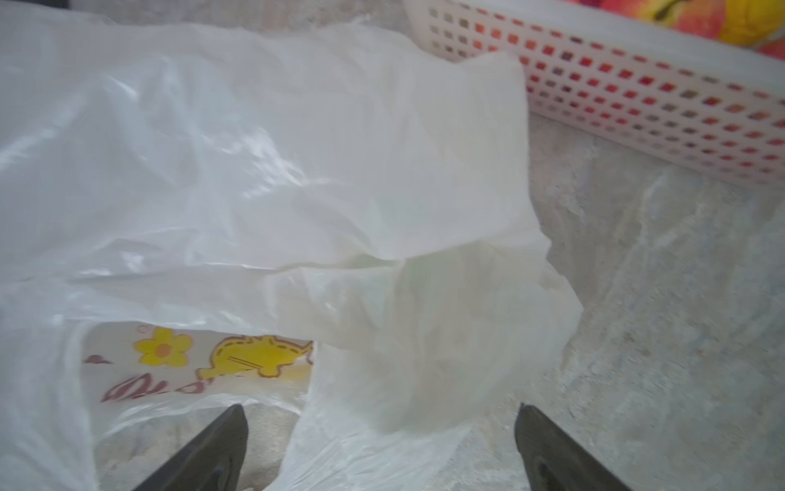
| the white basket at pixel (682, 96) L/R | right |
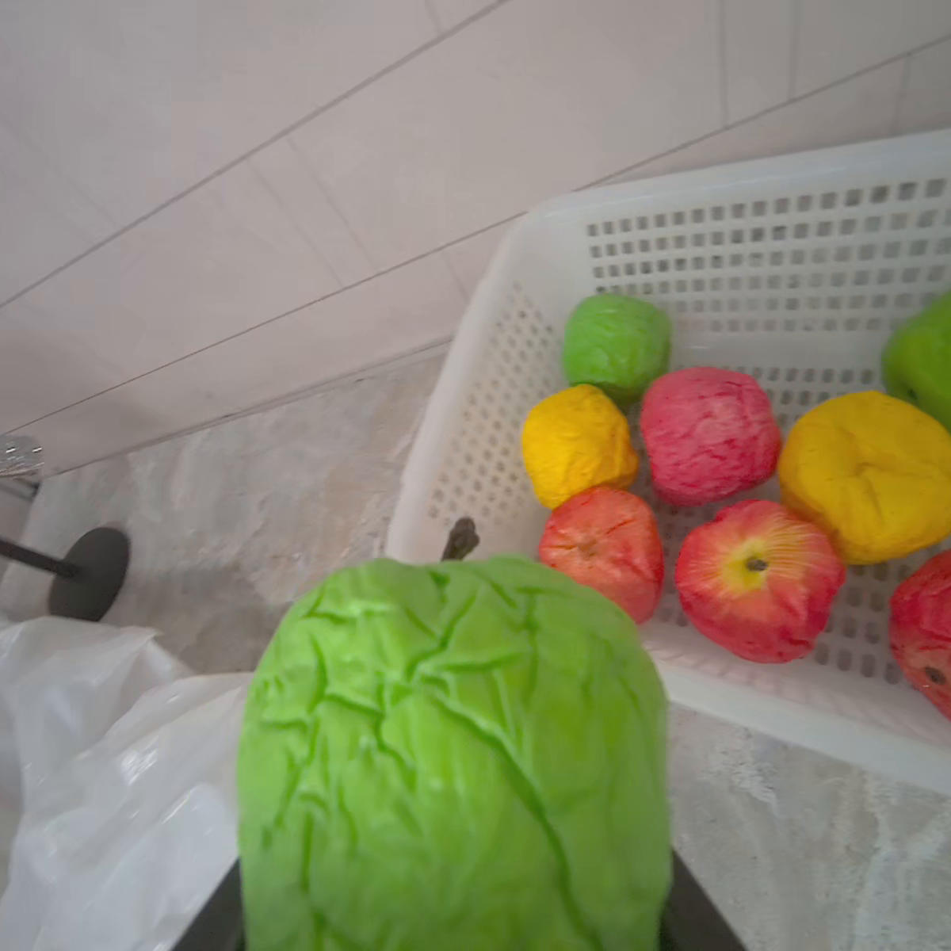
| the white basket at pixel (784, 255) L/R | right |
